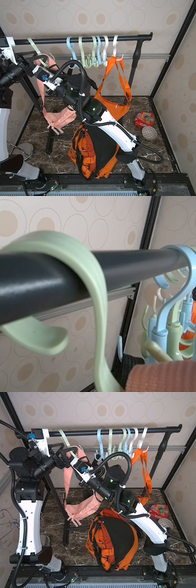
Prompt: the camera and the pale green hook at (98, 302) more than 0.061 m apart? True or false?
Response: true

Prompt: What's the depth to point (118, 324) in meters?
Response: 1.035

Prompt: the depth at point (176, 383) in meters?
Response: 0.089

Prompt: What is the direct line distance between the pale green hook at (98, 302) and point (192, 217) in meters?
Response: 0.863

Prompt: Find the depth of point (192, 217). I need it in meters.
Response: 0.795

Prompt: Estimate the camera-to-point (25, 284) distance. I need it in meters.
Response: 0.061

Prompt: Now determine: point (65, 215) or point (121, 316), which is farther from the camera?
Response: point (121, 316)

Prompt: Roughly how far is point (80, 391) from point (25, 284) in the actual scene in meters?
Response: 0.987

